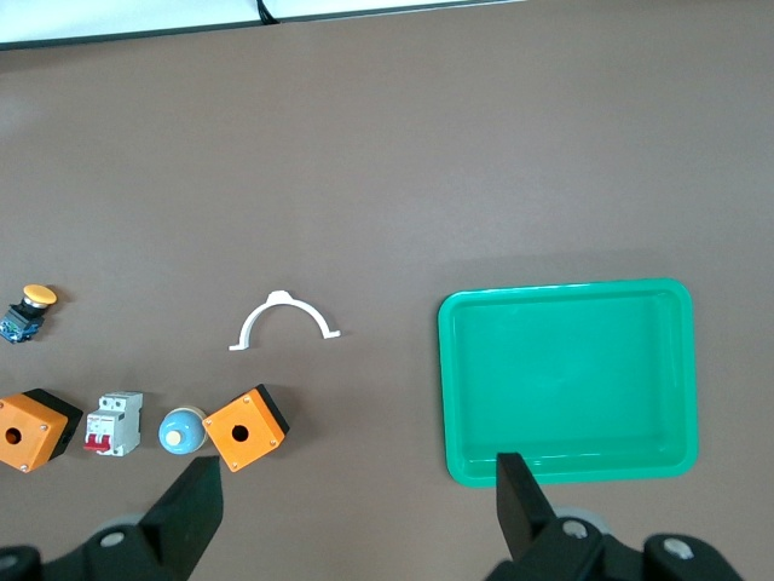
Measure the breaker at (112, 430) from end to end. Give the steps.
Physical size ~ 8.0 cm
Edge pixels: (111, 455), (115, 392)
Apparent size = sqrt((115 - 111)**2 + (455 - 392)**2) = 63 px
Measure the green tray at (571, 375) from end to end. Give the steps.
Physical size ~ 32.6 cm
Edge pixels: (443, 390), (694, 375)
Apparent size = sqrt((694 - 443)**2 + (390 - 375)**2) = 251 px
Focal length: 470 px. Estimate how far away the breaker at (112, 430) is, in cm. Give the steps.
Distance from the camera = focal length * physical size / apparent size = 470 * 8.0 / 63 = 59.7 cm
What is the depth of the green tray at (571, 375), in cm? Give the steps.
Distance from the camera = focal length * physical size / apparent size = 470 * 32.6 / 251 = 61.0 cm
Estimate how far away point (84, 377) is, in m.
0.658
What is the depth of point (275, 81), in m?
0.637
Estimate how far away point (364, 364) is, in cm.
64.7
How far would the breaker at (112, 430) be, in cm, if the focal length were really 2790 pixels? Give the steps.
Distance from the camera = focal length * physical size / apparent size = 2790 * 8.0 / 63 = 354.3 cm
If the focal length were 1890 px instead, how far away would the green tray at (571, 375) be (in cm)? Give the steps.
Distance from the camera = focal length * physical size / apparent size = 1890 * 32.6 / 251 = 245.5 cm
